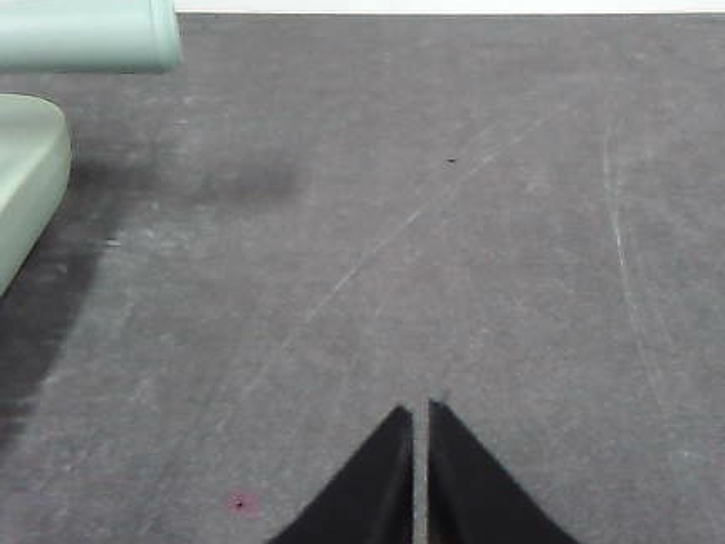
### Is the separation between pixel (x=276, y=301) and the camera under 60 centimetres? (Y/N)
Y.

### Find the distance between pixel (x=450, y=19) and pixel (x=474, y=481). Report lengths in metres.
0.641 metres.

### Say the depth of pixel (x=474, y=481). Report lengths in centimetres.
9.4 centimetres.

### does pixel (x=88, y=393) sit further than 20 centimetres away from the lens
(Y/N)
Y.

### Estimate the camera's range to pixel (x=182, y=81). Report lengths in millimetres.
552 millimetres.

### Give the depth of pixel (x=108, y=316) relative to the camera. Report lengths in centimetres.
33.4 centimetres.

